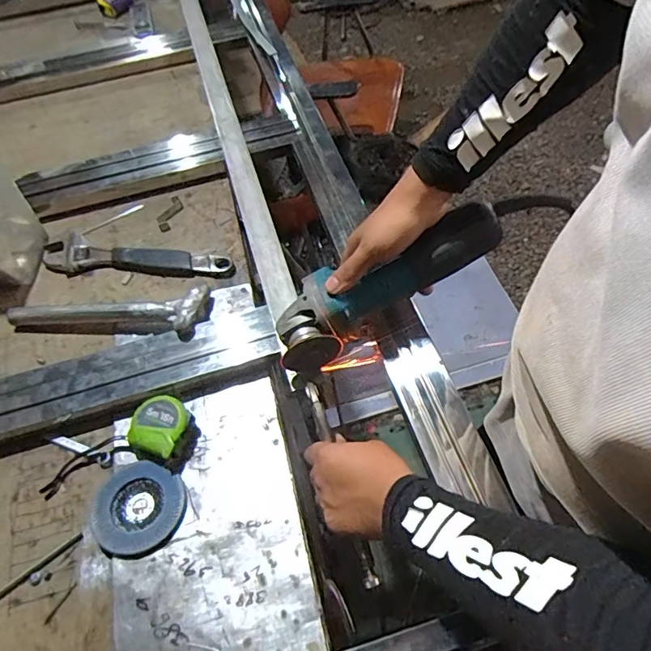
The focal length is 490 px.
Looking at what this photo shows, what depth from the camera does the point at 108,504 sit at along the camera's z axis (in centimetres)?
51.9

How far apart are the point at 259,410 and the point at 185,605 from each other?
0.209 meters

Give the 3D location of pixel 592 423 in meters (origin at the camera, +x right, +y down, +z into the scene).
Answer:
(0.127, 0.046, 0.234)

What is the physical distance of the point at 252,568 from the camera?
1.605 feet

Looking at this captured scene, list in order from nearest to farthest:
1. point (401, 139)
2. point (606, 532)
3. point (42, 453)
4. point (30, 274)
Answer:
1. point (606, 532)
2. point (42, 453)
3. point (30, 274)
4. point (401, 139)

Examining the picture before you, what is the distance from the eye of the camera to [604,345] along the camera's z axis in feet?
0.756

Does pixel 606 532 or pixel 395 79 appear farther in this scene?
pixel 395 79

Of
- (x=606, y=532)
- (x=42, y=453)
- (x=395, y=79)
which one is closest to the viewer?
(x=606, y=532)

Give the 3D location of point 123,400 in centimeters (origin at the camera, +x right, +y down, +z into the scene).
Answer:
(-23.7, 8.8, 57.8)

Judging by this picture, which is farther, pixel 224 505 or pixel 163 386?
pixel 163 386

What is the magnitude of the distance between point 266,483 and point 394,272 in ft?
0.883

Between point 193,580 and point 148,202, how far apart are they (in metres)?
0.560

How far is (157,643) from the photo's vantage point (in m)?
0.456

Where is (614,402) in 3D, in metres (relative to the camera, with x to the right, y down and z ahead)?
(0.126, 0.034, 0.216)

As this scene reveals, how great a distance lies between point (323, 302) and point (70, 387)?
0.316m

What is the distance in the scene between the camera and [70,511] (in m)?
0.532

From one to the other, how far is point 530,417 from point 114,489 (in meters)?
0.424

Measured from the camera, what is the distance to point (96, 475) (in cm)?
55.0

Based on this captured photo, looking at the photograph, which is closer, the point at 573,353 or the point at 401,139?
the point at 573,353

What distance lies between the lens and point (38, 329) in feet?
2.148

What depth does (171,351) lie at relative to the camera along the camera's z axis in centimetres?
59.9

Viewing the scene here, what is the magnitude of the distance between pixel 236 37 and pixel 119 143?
384 mm

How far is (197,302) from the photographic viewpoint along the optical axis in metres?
0.625
